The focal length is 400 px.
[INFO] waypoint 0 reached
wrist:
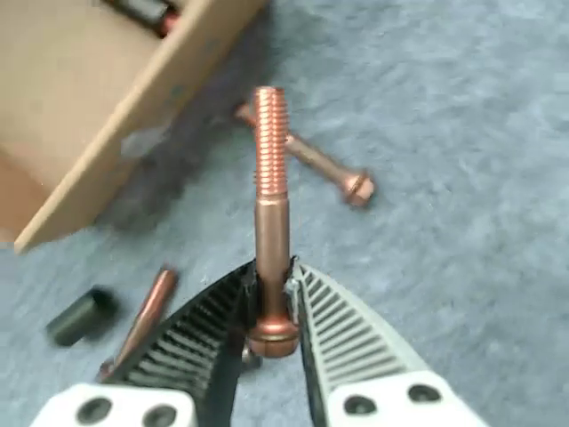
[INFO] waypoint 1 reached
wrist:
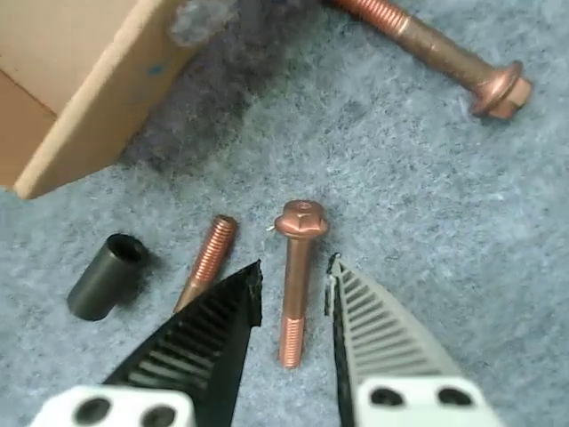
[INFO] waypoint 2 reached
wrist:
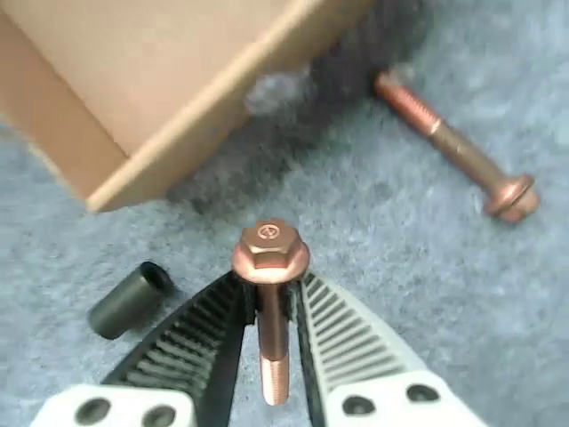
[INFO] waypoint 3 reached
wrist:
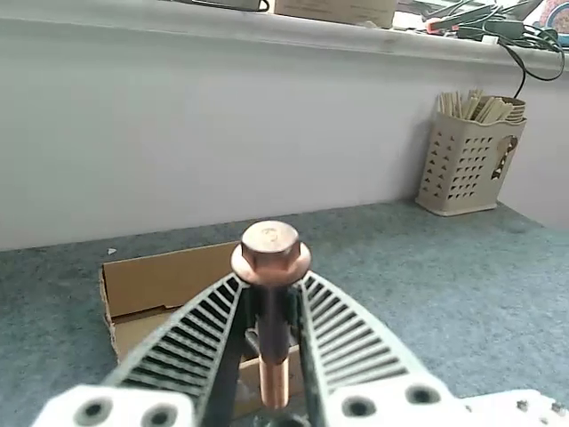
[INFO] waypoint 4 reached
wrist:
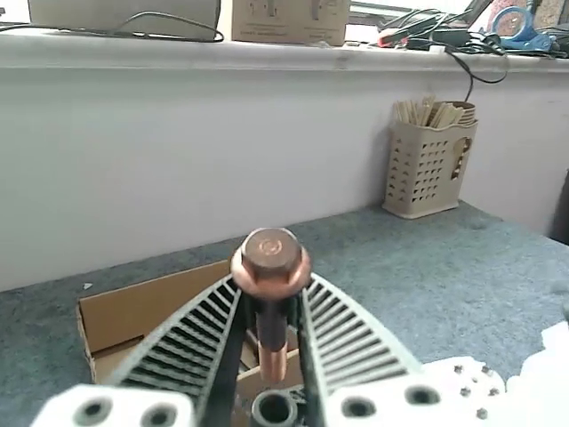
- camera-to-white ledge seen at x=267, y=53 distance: 20 inches.
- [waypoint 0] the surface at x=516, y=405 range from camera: 8 inches.
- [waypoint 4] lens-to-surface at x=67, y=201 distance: 18 inches.
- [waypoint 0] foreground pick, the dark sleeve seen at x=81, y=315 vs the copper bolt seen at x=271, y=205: The copper bolt.
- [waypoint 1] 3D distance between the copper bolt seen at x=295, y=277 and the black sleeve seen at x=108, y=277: 3 inches.
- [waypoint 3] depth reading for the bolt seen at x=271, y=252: 4 inches.
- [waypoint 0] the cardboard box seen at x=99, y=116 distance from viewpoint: 8 inches.
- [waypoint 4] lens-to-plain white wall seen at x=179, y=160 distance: 20 inches.
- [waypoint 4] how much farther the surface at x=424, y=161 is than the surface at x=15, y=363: 12 inches.
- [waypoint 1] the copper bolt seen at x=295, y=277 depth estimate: 6 inches.
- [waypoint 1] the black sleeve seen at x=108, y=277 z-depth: 6 inches.
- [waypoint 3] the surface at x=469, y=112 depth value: 25 inches.
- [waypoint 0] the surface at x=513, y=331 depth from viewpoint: 8 inches.
